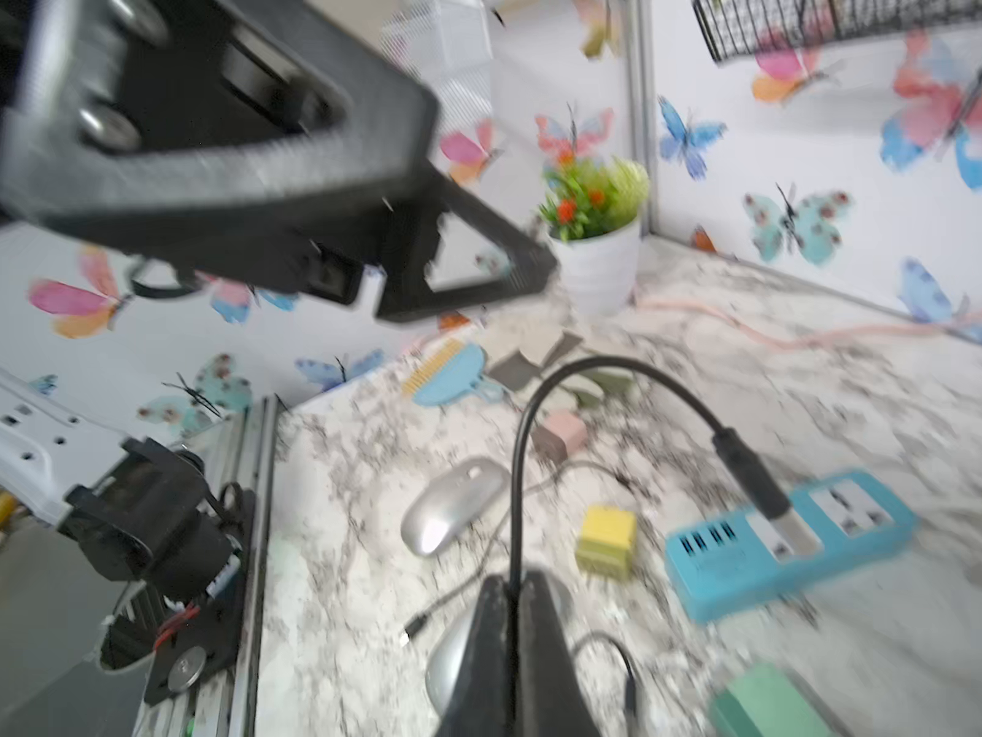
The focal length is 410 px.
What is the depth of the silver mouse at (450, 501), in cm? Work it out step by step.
Physical size ≈ 5.5 cm
Edges: (432, 480), (470, 523)
Size in pixels = √((470 − 432)² + (523 − 480)²) = 57 px
Depth = focal length × physical size ÷ size in pixels = 410 × 5.5 ÷ 57 = 39.6 cm
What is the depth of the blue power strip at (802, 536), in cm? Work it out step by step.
Physical size ≈ 16.1 cm
Edges: (672, 585), (900, 501)
Size in pixels = √((900 − 672)² + (585 − 501)²) = 243 px
Depth = focal length × physical size ÷ size in pixels = 410 × 16.1 ÷ 243 = 27.2 cm
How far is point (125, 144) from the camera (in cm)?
6.8
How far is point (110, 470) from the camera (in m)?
0.323
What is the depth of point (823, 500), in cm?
29.2
